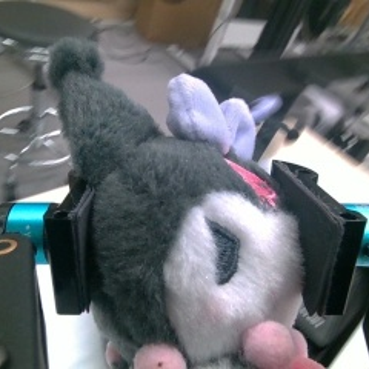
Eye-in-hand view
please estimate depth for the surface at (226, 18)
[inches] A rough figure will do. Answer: The camera is 78 in from the surface at (226, 18).
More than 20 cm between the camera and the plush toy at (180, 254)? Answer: No
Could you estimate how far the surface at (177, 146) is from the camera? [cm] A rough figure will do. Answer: It's about 10 cm away.
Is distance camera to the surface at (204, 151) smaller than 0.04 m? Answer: No
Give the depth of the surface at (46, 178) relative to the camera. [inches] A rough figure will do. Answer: Looks like 44 in.
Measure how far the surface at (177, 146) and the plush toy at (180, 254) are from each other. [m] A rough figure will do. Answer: 0.03 m or so.
